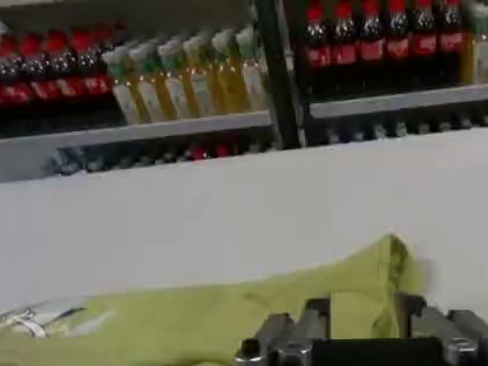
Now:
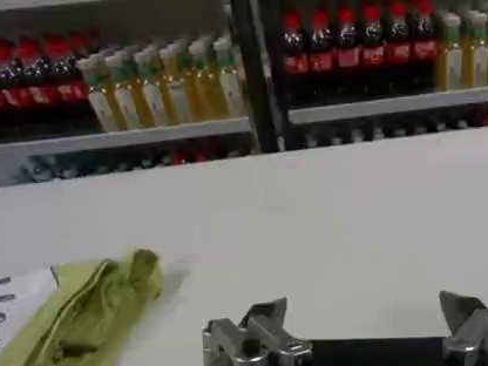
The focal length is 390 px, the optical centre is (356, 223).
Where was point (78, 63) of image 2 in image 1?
[103, 56]
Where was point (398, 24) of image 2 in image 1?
[424, 15]
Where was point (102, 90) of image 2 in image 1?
[127, 83]
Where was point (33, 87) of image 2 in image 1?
[60, 80]
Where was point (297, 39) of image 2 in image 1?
[320, 31]
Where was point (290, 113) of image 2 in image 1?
[311, 106]
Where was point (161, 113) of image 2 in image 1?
[183, 106]
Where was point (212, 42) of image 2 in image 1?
[235, 35]
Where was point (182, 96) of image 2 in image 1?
[204, 89]
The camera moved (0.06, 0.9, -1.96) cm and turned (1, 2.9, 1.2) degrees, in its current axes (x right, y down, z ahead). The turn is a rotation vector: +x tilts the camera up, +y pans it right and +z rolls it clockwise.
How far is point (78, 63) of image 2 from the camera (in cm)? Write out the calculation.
Match in image 1: (103, 56)
Lens distortion: too large to triangulate
Depth by eye ≈ 102.9 cm
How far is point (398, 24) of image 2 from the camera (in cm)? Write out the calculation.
Match in image 1: (424, 15)
Lens distortion: small
Corrected for the turn = (424, 15) rotated by (-1, -2.9, -1.2) degrees = (399, 24)
Parallax in x = 399 − 398 = 1 px, too small to triangulate
Depth by eye ≈ 104.8 cm
